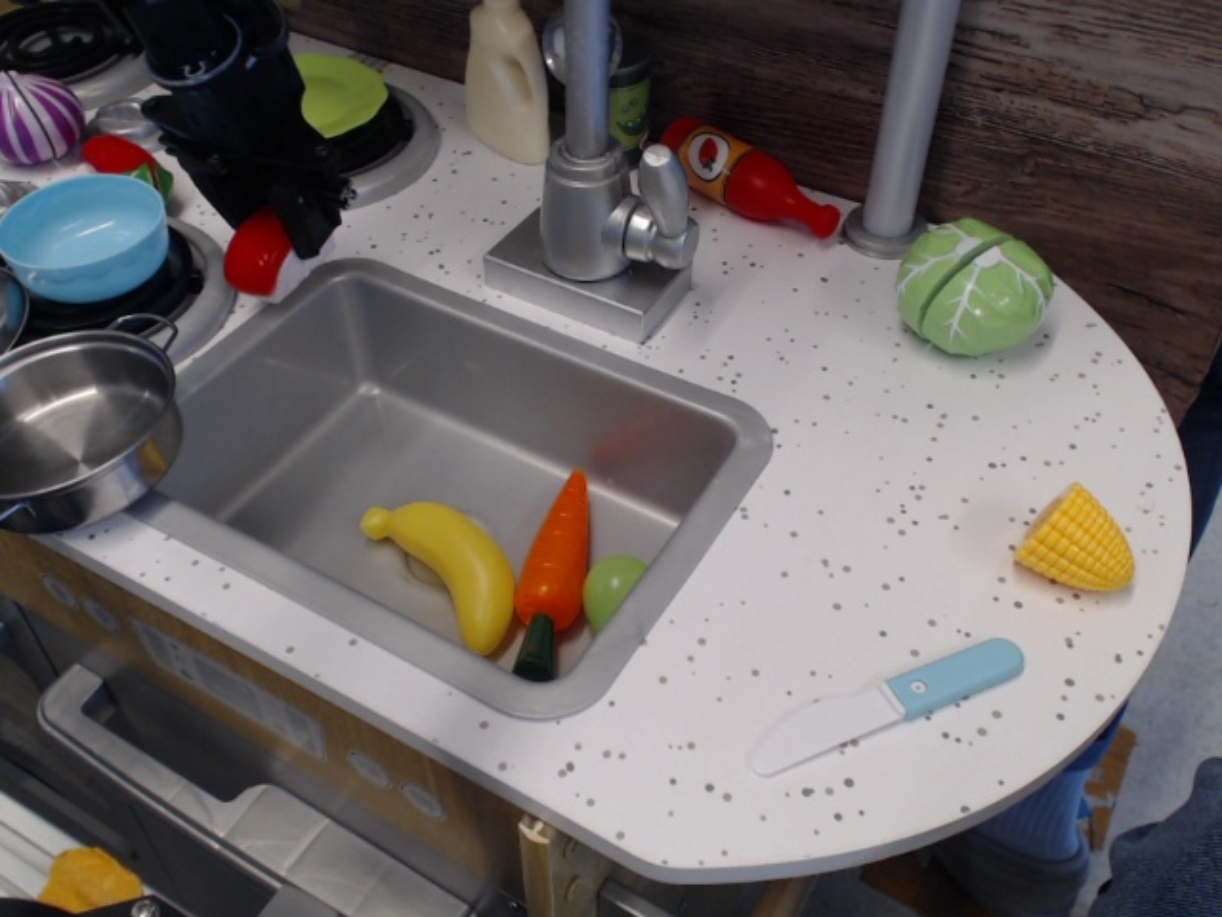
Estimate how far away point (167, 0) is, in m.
0.44
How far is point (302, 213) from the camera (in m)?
0.52
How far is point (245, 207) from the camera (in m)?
0.56
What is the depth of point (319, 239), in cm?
55.1
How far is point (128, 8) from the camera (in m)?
0.44
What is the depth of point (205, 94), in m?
0.47
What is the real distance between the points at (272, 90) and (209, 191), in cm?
6.5
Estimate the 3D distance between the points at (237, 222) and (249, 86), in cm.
9.0
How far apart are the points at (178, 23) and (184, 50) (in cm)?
1.2
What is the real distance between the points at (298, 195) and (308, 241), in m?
0.03
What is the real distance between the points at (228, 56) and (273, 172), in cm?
6.3
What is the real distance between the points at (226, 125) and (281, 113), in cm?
3.1
